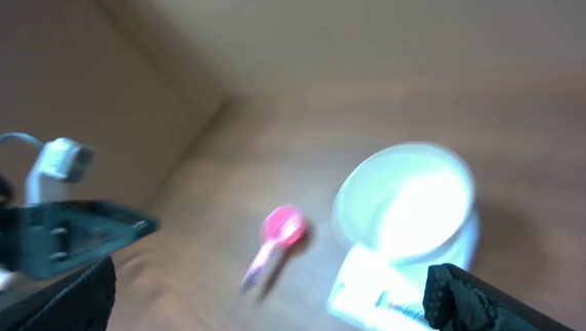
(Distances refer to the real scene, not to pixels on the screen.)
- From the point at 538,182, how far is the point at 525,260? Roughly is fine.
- ~4 in
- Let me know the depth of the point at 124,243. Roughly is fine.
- Its depth is about 12 in.
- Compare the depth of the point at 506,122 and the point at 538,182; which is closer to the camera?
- It looks like the point at 538,182 is nearer.
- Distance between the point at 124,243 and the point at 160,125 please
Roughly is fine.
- Around 31 in.
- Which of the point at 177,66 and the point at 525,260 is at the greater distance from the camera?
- I think the point at 177,66.
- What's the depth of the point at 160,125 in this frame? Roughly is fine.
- 40 in.
